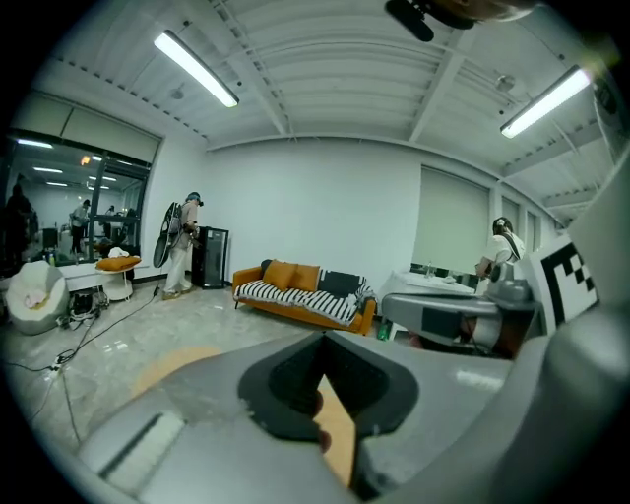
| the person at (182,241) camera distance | 1.57 m |
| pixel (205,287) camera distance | 2.04 m |
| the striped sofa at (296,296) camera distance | 1.57 m |
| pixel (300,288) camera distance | 1.78 m |
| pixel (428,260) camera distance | 1.79 m |
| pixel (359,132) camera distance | 1.63 m |
